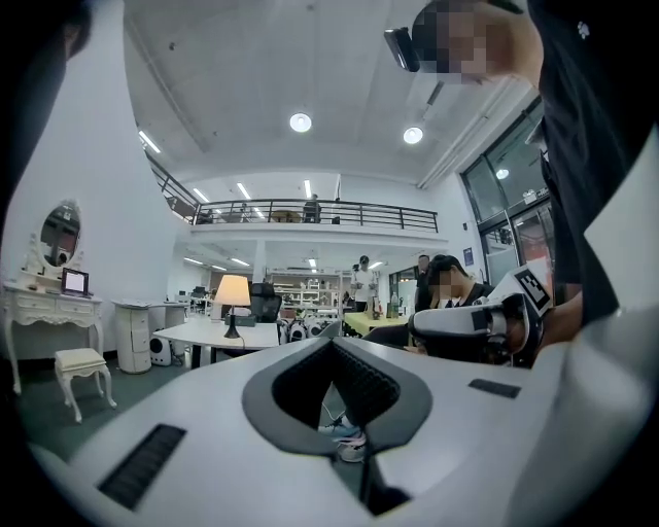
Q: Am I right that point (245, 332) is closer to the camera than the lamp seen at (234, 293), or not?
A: no
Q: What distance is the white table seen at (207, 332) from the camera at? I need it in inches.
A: I'd estimate 30.5 inches.
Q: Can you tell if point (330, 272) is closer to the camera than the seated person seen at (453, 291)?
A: no
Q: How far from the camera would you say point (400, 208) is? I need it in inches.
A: Roughly 173.5 inches.
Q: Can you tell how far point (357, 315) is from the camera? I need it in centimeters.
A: I'd estimate 215.1 centimeters.
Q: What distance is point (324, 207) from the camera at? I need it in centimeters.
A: Maybe 434.9 centimeters.
